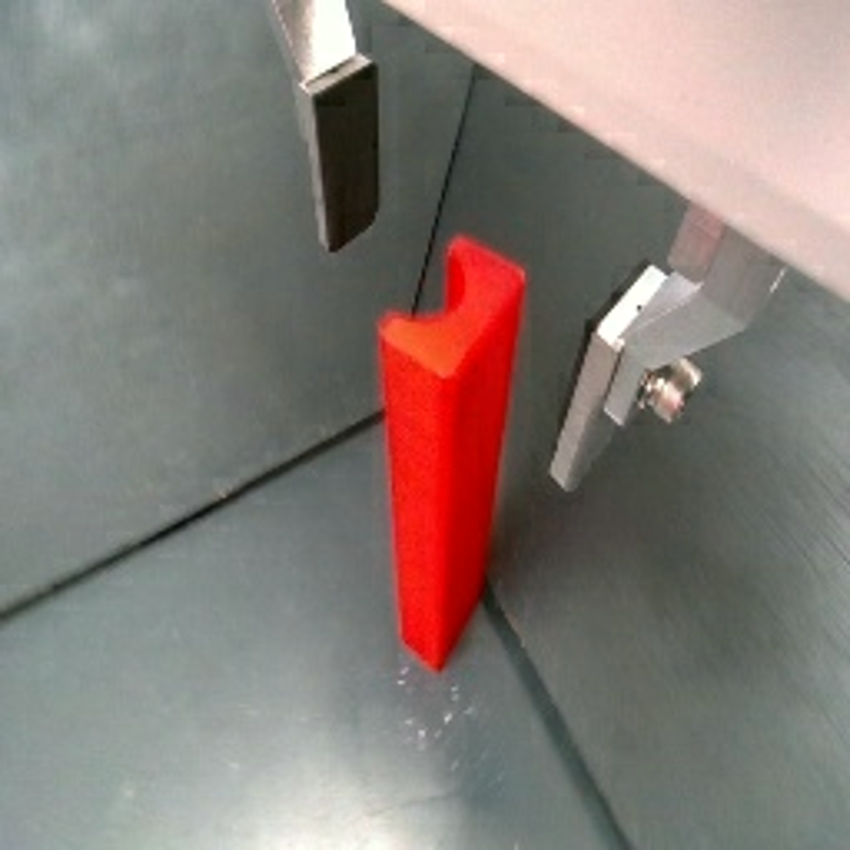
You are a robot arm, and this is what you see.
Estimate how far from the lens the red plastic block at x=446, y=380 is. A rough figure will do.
0.13 metres

